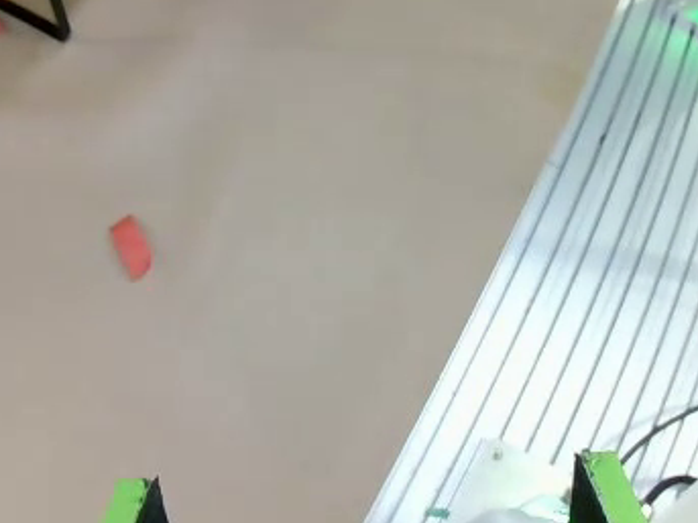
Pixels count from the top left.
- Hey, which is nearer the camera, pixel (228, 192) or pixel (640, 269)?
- Out of pixel (228, 192) and pixel (640, 269), closest to the camera is pixel (228, 192).
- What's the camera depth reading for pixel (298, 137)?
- The range from the camera to pixel (298, 137) is 57.7 cm.
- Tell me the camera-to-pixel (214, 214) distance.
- Seen from the camera, pixel (214, 214) lies at a depth of 55.0 cm.
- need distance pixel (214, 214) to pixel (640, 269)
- The Euclidean distance from pixel (214, 214) to pixel (640, 269) measures 46.7 cm.
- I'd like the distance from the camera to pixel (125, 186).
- In camera coordinates, pixel (125, 186) has a depth of 54.4 cm.
